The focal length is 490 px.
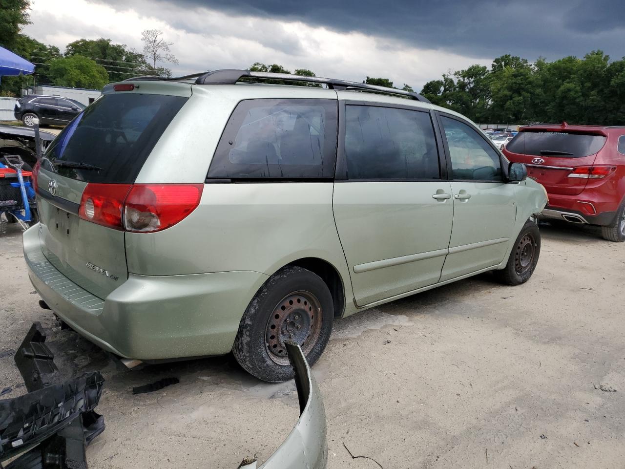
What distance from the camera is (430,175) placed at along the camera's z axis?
3.70m

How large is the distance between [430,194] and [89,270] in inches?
93.2

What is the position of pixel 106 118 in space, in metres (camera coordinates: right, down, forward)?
(-1.19, -0.67, 2.82)

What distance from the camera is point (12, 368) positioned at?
9.84ft

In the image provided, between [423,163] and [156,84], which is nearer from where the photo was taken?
[156,84]

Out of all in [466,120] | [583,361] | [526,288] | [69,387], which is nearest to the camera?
[69,387]

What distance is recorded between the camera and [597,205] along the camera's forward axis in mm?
7098

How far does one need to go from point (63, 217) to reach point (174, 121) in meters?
0.88

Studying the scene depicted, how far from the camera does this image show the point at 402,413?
108 inches

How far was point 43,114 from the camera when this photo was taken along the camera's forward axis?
22781mm

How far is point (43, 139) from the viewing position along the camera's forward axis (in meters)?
7.59

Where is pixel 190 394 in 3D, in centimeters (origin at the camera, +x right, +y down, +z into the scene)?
(-71, 92, 281)

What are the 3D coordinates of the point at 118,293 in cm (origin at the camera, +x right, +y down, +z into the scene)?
(-92, 28, 231)

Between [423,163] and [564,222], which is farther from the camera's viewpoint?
[564,222]

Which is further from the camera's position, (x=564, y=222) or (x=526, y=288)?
(x=564, y=222)

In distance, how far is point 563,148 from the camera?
7371mm

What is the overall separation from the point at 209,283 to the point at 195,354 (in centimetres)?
41

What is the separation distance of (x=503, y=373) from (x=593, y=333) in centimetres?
130

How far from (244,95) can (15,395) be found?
2092mm

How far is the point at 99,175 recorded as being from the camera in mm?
2465

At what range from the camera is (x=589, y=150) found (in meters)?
7.17

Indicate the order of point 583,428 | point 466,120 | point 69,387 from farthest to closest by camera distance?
1. point 466,120
2. point 583,428
3. point 69,387

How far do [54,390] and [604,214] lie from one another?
753 cm
